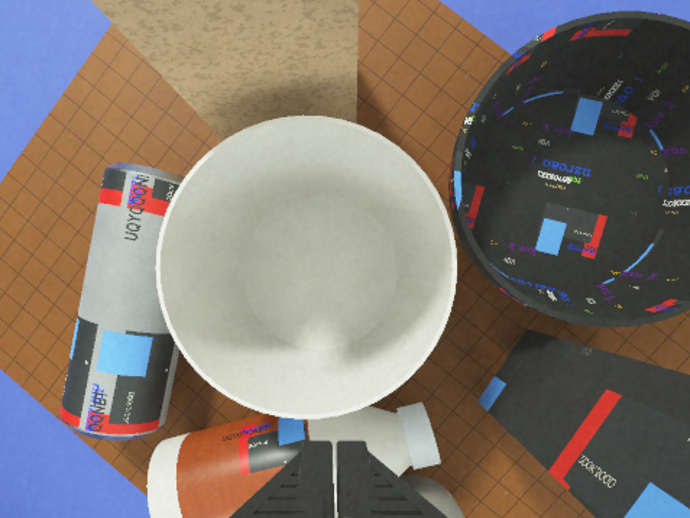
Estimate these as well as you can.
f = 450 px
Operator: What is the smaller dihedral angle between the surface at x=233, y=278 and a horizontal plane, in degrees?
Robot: 75°
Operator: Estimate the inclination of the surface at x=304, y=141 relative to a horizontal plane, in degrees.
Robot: 87°
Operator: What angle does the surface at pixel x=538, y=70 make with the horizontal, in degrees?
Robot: 75°
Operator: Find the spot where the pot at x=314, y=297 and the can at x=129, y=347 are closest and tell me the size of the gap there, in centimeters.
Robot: 1.4 cm
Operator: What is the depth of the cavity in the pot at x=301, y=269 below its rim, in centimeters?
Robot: 8.3 cm
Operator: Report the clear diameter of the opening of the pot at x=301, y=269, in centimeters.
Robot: 10.7 cm
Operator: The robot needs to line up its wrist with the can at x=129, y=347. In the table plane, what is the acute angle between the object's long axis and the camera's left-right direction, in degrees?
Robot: 78°
